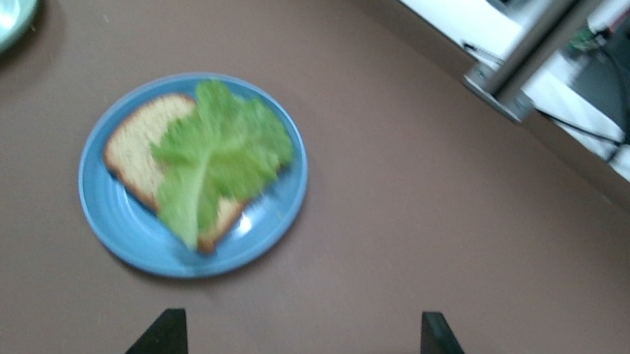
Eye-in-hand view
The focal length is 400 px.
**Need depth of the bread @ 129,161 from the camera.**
approximately 35.1 centimetres

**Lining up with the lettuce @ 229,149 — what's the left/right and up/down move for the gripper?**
left 7.8 centimetres, then up 6.0 centimetres

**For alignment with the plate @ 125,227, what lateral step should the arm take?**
left 16.4 centimetres

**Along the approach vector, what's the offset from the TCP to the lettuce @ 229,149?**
approximately 19.2 centimetres

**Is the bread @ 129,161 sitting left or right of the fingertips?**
left

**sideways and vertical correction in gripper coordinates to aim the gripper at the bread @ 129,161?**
left 16.7 centimetres, then up 4.9 centimetres

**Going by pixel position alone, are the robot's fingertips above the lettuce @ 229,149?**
no

